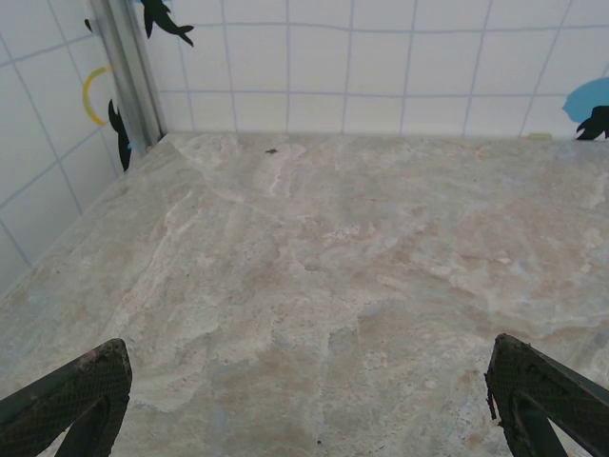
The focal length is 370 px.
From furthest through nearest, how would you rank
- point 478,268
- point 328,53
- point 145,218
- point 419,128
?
point 419,128
point 328,53
point 145,218
point 478,268

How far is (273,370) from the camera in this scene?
21.0 centimetres

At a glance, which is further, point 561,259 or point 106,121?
point 106,121

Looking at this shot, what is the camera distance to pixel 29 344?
22.9 cm

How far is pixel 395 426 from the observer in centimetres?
18.3

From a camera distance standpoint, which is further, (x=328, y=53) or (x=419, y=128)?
(x=419, y=128)

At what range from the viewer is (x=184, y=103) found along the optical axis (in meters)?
0.498

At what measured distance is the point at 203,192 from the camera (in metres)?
0.360

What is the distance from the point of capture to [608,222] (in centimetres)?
30.2

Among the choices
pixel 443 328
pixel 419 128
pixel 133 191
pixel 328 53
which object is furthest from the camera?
pixel 419 128

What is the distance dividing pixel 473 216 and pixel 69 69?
42.2 cm

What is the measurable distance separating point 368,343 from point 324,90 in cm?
34.4

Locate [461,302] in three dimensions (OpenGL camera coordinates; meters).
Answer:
(0.103, -0.047, -0.243)

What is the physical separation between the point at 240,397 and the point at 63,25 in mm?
400

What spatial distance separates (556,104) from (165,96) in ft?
1.613

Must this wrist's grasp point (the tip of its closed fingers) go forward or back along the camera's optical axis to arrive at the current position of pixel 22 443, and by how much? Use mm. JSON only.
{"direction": "back", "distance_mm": 34}

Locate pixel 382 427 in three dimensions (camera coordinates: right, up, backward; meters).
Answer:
(0.039, -0.097, -0.183)

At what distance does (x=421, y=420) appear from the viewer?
185mm

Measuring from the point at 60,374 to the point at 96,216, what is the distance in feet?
0.985

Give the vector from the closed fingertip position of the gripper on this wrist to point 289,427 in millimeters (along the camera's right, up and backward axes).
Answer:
(-8, -65, -89)

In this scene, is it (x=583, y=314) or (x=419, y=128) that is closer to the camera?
(x=583, y=314)

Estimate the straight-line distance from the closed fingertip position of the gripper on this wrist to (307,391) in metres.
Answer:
0.117

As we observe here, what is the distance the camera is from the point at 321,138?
17.56 inches

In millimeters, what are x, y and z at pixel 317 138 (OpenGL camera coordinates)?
(17, 110, -446)

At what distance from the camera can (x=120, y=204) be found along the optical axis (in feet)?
1.148

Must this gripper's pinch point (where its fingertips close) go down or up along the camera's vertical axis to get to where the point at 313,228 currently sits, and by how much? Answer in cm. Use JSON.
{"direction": "up", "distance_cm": 3.4}

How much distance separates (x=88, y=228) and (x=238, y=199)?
5.21 inches
